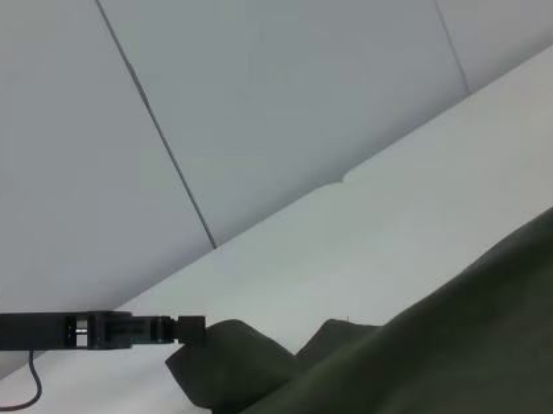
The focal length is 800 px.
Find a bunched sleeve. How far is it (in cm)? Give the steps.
Position in the image: (235, 360)
Opposite edges: (189, 397), (270, 338)
Apparent size = √((270 - 189)² + (397 - 338)²) = 100 px
Real size ≈ 7.6 cm
Depth = focal length × real size / apparent size = 800 × 7.6 / 100 = 60.8 cm
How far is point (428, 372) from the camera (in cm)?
49.7
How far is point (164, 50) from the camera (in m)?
0.863
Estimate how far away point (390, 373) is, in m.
0.514
